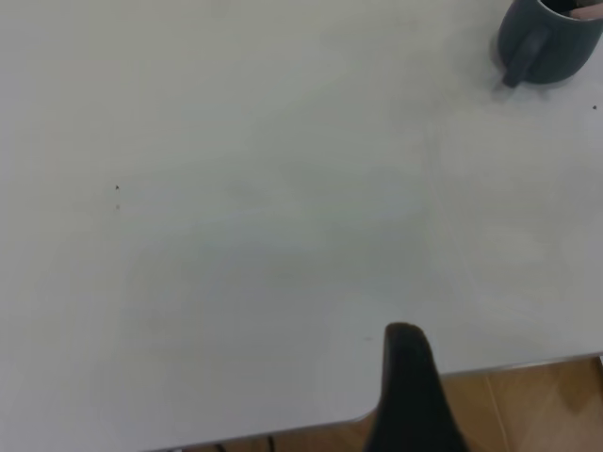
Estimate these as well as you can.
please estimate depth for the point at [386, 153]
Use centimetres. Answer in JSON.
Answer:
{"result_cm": 55.7}
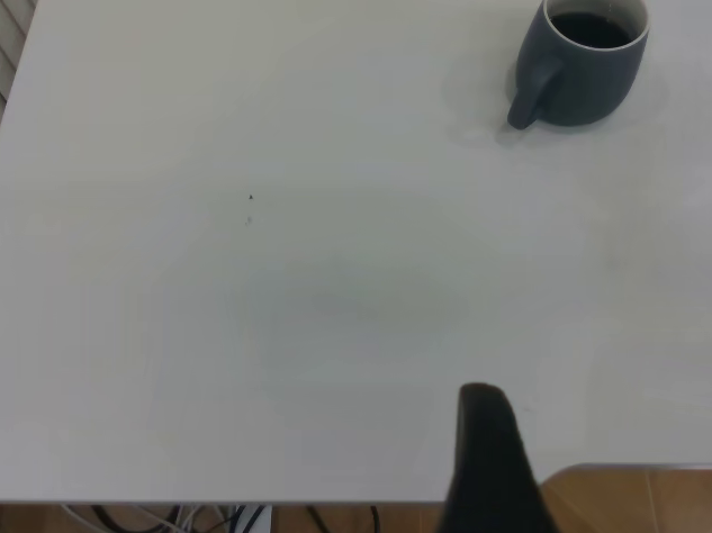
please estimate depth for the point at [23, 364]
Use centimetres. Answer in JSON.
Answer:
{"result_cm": 50.2}
